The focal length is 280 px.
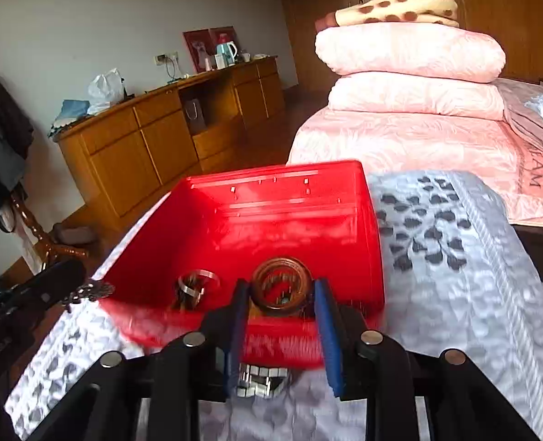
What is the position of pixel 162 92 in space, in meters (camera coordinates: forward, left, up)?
(1.608, 0.724, 0.835)

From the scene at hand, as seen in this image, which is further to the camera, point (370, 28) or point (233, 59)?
point (233, 59)

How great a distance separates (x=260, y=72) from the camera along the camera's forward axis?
248.2 cm

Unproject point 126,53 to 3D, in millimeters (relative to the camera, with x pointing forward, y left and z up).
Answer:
(1713, 1155, 1303)

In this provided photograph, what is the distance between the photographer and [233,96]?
87.83 inches

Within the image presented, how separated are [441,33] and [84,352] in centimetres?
109.9

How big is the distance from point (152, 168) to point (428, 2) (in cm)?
169.6

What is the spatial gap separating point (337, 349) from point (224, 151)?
220.0 cm

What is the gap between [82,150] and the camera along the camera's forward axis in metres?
1.267

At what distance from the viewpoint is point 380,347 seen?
7.2 cm

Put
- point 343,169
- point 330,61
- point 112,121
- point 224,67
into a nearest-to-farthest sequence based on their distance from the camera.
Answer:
1. point 343,169
2. point 330,61
3. point 112,121
4. point 224,67

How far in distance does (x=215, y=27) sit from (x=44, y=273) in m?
3.105

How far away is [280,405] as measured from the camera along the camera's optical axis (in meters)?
0.175

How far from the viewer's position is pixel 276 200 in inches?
14.94

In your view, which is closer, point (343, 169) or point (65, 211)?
point (343, 169)

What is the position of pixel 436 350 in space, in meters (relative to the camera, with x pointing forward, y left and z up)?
(0.176, -0.128, -0.103)

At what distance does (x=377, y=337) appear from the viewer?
77mm

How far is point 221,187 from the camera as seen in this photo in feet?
1.262

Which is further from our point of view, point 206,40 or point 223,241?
point 206,40

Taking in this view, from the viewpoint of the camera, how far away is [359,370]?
7.0 cm

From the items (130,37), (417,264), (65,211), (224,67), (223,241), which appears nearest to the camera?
(417,264)

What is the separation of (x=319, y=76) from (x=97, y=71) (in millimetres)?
3052

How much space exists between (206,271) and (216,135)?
6.279 feet
